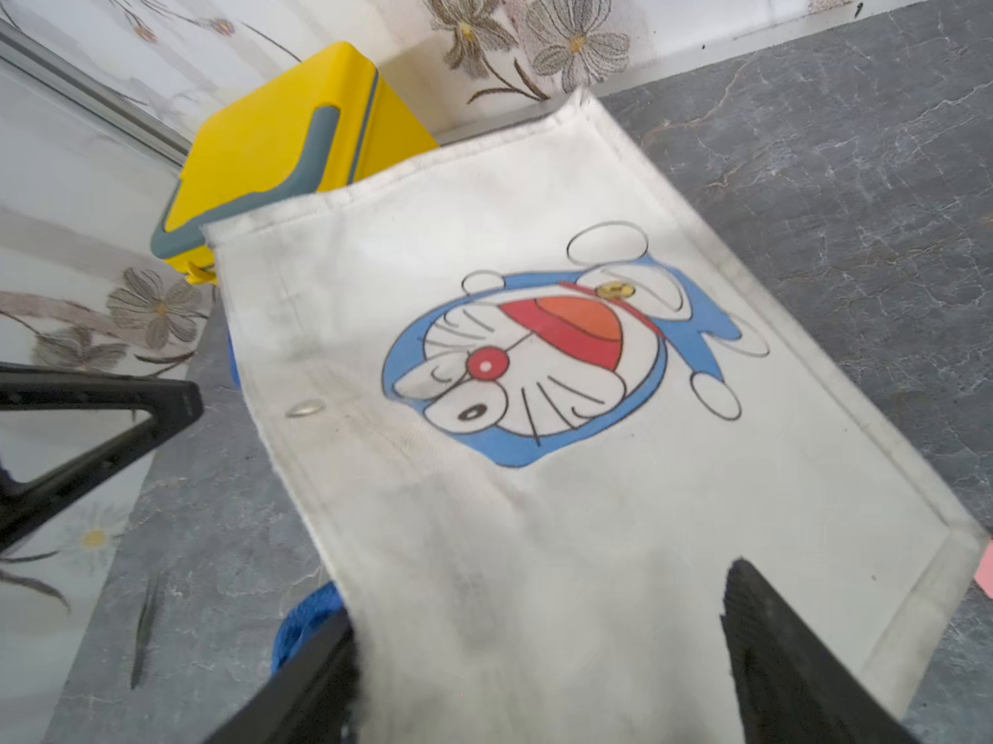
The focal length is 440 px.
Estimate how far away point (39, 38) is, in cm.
51.6
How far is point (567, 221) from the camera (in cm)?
30.6
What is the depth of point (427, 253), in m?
0.25
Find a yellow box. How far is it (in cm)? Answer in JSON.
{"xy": [324, 127], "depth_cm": 32.3}
